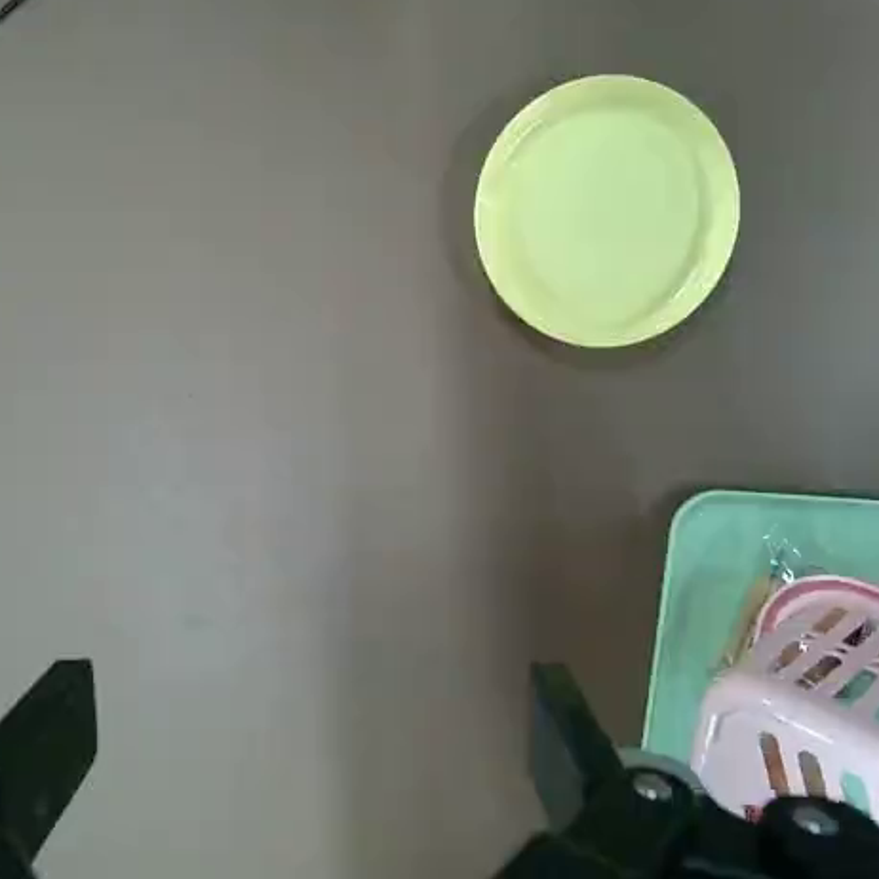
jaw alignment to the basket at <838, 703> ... Right: 0.214 meters, down: 0.085 meters.
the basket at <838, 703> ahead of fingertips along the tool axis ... 0.154 meters.
